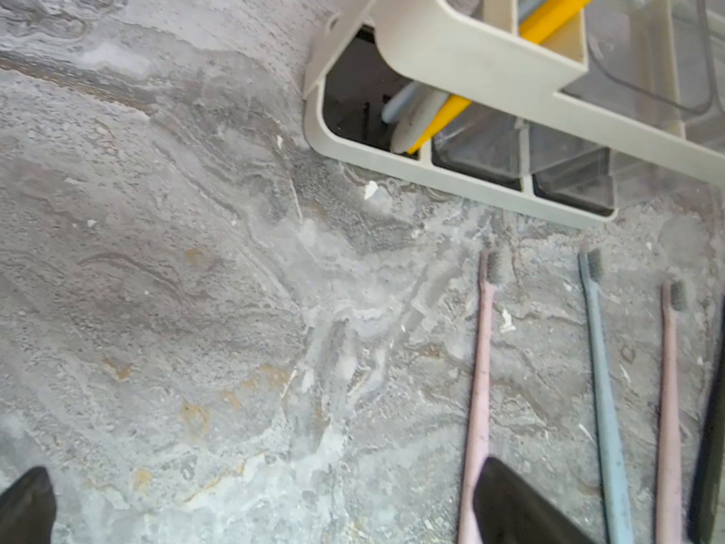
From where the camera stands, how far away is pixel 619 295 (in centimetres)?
35.4

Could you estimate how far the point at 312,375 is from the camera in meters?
0.228

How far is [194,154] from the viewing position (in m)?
0.210

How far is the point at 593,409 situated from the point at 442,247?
0.142 m

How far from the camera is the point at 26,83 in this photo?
17.1 cm

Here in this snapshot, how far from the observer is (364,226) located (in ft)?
0.843

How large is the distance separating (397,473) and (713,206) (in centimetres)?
35.7

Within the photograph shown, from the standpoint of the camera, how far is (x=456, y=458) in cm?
26.6

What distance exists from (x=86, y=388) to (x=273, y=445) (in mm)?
93

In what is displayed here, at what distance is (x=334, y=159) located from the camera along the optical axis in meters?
0.253

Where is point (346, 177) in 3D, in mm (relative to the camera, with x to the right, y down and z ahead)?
(-11, -53, 255)

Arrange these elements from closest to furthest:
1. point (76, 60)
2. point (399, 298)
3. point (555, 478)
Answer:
point (76, 60) < point (399, 298) < point (555, 478)

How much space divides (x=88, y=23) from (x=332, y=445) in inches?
9.62

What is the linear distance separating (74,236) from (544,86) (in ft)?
0.700

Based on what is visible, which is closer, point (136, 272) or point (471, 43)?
point (471, 43)

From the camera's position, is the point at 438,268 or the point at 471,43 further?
the point at 438,268

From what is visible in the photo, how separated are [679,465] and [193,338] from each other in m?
0.329

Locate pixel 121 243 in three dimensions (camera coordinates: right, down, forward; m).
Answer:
(-0.117, -0.012, 0.186)

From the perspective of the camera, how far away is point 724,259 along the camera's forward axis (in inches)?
16.60

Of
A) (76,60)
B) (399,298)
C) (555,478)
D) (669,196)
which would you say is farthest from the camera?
(669,196)

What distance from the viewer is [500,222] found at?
310 millimetres

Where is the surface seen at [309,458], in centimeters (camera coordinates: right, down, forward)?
(-2.9, 8.8, 22.2)

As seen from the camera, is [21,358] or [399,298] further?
[399,298]
